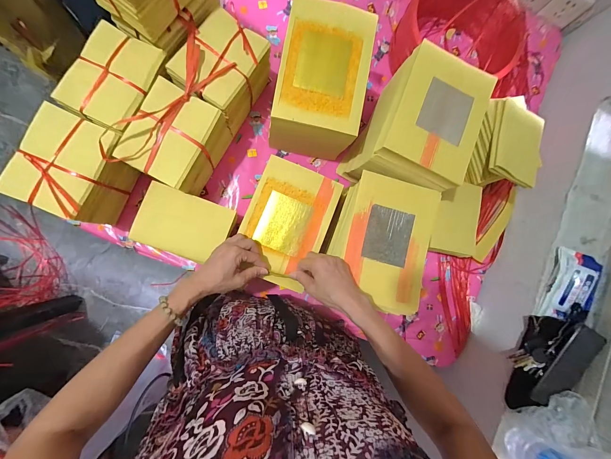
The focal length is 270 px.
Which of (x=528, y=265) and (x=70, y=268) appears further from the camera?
(x=70, y=268)

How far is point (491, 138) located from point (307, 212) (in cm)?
41.6

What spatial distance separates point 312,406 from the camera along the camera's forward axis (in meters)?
0.25

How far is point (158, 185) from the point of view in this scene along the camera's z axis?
49.8 cm

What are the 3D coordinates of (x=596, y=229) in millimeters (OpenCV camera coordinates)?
(632, -1, 585)

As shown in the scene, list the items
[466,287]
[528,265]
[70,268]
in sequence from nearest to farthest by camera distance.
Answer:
[528,265] < [466,287] < [70,268]

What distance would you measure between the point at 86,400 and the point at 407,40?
2.785ft

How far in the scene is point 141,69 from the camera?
49.4 cm

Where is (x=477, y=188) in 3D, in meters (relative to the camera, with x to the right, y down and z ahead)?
(0.390, -0.092, 0.609)

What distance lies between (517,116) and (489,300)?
0.41 m

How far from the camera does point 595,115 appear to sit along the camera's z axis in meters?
0.62

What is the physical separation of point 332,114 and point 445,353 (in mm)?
601

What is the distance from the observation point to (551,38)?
0.76 m

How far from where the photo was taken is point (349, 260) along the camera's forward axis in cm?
50.3

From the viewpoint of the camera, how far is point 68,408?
0.30m

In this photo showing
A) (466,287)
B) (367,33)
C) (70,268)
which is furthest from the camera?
(70,268)

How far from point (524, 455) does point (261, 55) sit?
871 millimetres

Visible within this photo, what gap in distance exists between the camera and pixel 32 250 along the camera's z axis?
1.19 meters

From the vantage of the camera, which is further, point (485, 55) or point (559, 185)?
point (485, 55)

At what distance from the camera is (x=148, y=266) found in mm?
1277

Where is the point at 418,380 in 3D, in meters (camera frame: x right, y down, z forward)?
(0.158, 0.211, 0.375)

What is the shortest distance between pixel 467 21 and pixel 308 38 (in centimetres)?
49.7

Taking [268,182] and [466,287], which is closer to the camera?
[268,182]
